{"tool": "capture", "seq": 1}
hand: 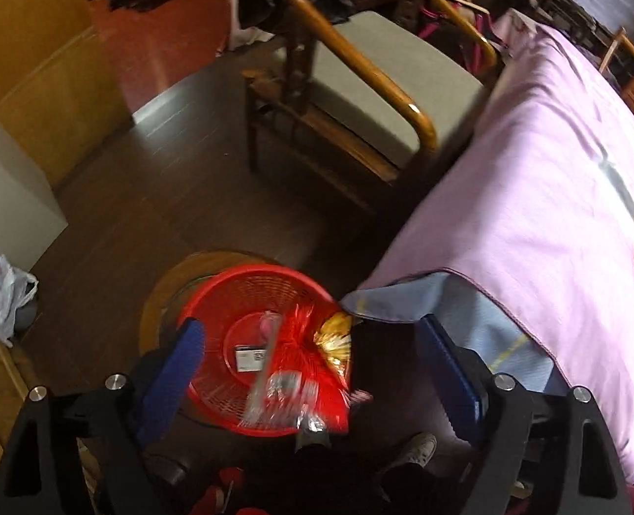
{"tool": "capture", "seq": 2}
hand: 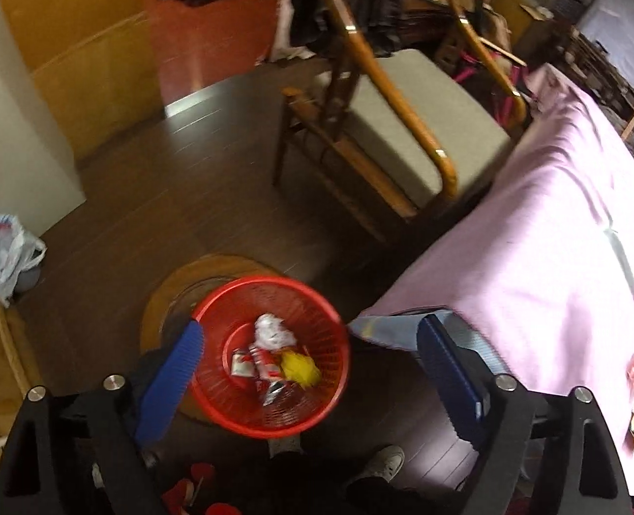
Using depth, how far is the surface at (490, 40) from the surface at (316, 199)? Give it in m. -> around 1.183 m
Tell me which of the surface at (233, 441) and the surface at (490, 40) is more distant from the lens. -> the surface at (490, 40)
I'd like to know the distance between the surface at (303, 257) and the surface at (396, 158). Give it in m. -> around 0.497 m
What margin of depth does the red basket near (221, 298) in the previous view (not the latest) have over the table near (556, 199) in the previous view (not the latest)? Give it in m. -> around 0.156 m
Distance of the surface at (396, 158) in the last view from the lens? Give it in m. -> around 0.627 m
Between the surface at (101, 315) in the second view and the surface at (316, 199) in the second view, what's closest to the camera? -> the surface at (101, 315) in the second view
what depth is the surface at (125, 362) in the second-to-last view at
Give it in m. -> around 0.779 m
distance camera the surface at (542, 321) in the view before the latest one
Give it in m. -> around 0.175 m
